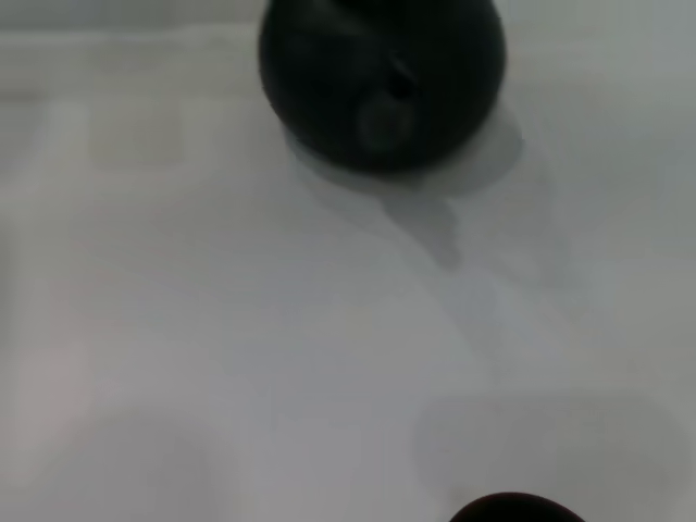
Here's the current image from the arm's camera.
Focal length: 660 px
Relative to the camera, the spot at <94, 361> sits at a depth of 255 mm.
The distance between the lens and the spot at <305, 163> is 346 mm.
Looking at the spot at <671, 121> and the spot at <578, 465>, what sits nearer the lens is the spot at <578, 465>.
Along the camera's viewing axis, the spot at <328, 184> is 335 mm out.
Of the two, the spot at <619, 448> and the spot at <594, 102>, the one nearest the camera is the spot at <619, 448>.
Taking depth into account, the spot at <619, 448> and the spot at <671, 121> are 229 mm apart.
distance from the spot at <94, 361> to the spot at <594, 102> is roughly 313 mm
